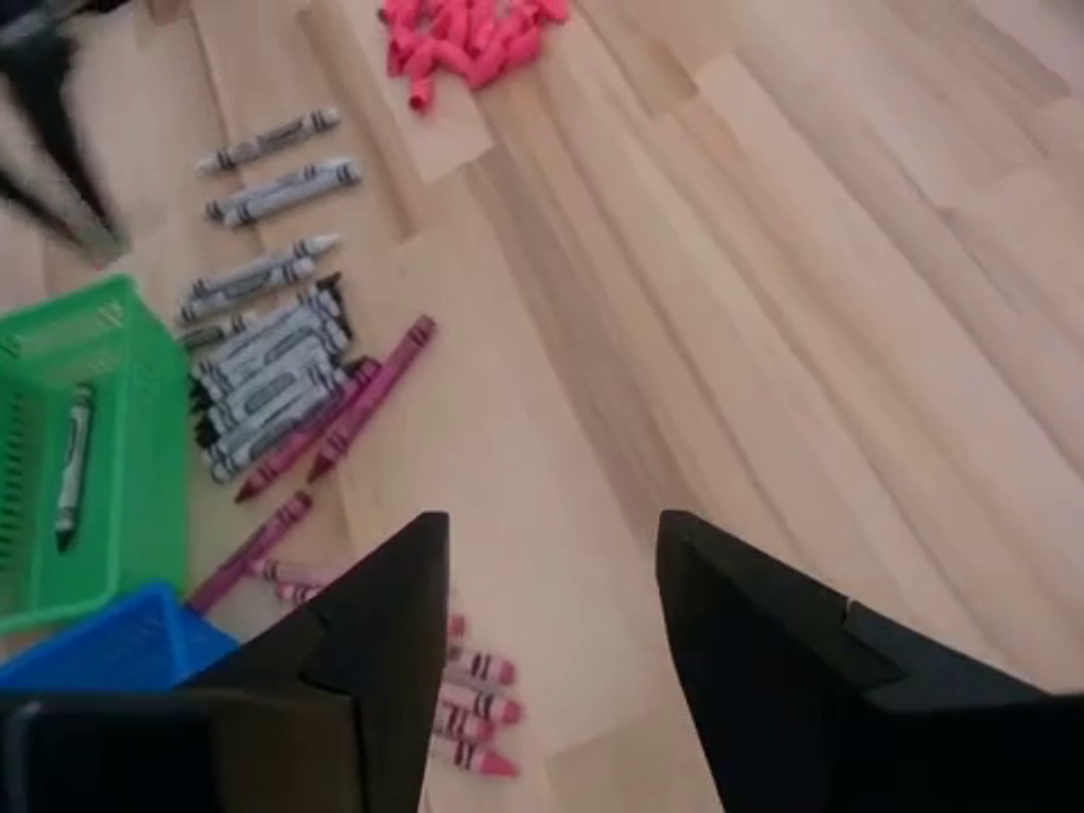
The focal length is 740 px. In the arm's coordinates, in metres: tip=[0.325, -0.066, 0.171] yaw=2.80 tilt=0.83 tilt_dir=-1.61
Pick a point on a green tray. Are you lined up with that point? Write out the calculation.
Green tray: pixel (1, 461)
Spot straight below the gripper: (671, 658)
Error right in the image ≈ -0.317 m
Error up in the image ≈ 0.097 m
Image right, in the arm's axes = (cos(yaw), sin(yaw)) = (cos(2.80), sin(2.80)) = (-0.942, 0.335)
Image up, in the arm's axes = (-sin(yaw), cos(yaw)) = (-0.335, -0.942)
Move = error right · image right + error up · image up = -0.317 · (-0.942, 0.335) + 0.097 · (-0.335, -0.942) = (0.266, -0.198) m
Target = tip + move = (0.325, -0.066) + (0.266, -0.198) = (0.591, -0.264) m
Length of the move = √(0.266² + (-0.198)²) = 0.332 m
Lined up (within 0.02 m)? 0.332 ≥ 0.02, so no
